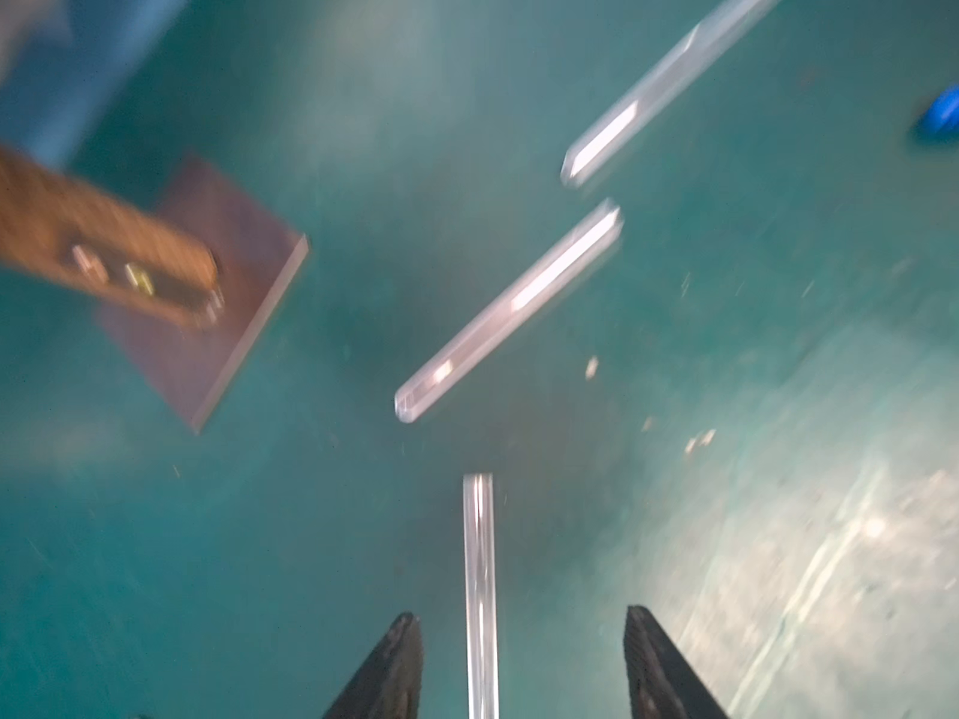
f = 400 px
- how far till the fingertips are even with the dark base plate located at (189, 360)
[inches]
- Close to 7.3 inches.
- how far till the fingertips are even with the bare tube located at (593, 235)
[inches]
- Close to 6.1 inches.
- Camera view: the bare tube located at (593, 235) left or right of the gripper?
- Right for the bare tube located at (593, 235).
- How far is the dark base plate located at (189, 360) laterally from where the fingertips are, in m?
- Should be 0.219 meters left.
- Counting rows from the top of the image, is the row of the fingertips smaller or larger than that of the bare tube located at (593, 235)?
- The row number is larger for the fingertips.
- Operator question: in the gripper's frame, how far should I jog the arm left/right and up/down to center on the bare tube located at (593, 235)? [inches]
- Move 1.5 inches right and 2.4 inches up.
